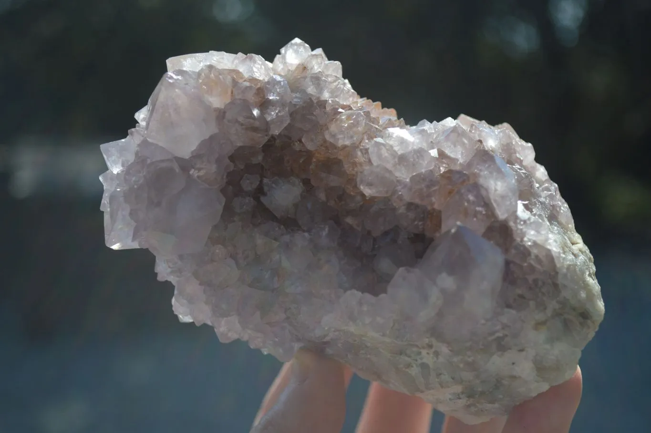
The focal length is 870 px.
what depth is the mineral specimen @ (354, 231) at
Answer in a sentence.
The range from the camera to the mineral specimen @ (354, 231) is 7.7 inches.
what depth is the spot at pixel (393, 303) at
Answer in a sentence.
The range from the camera to the spot at pixel (393, 303) is 7.3 inches.
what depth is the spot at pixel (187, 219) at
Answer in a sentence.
The range from the camera to the spot at pixel (187, 219) is 7.3 inches.
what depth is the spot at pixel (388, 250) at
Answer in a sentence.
The range from the camera to the spot at pixel (388, 250) is 7.5 inches.
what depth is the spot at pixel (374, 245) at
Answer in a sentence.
The range from the camera to the spot at pixel (374, 245) is 7.6 inches.
